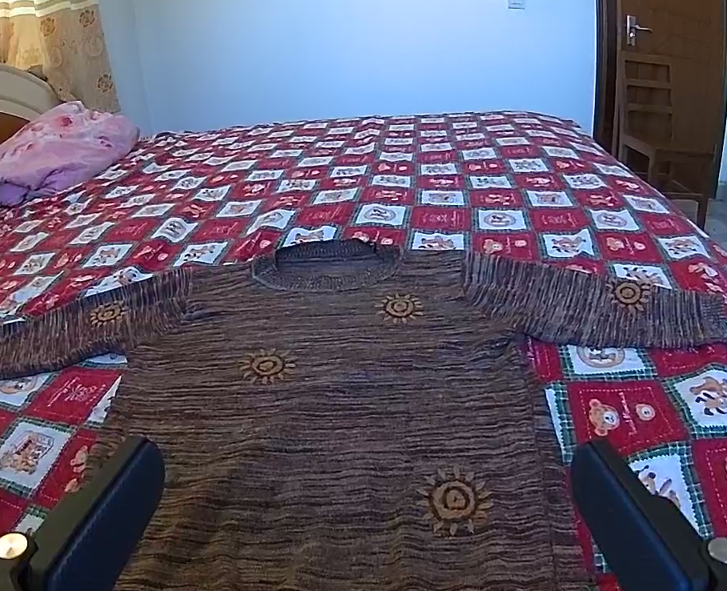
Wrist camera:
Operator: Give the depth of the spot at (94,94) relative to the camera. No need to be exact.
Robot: About 1.9 m.
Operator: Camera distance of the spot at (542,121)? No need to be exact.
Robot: About 1.4 m.
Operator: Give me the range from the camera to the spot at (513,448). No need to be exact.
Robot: About 0.4 m.
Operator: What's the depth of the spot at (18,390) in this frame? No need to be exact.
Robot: About 0.5 m.
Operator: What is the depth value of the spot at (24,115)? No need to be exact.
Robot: About 1.4 m.
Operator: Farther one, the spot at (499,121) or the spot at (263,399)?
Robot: The spot at (499,121).
